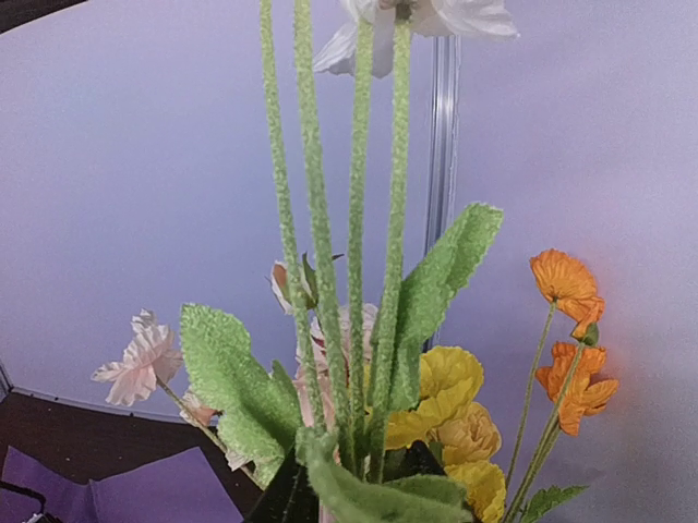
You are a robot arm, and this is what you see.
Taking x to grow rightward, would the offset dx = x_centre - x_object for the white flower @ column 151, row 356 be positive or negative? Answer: Positive.
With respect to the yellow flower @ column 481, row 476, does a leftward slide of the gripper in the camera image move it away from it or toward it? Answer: Away from it.
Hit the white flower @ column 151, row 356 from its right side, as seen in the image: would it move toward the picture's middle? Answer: No.
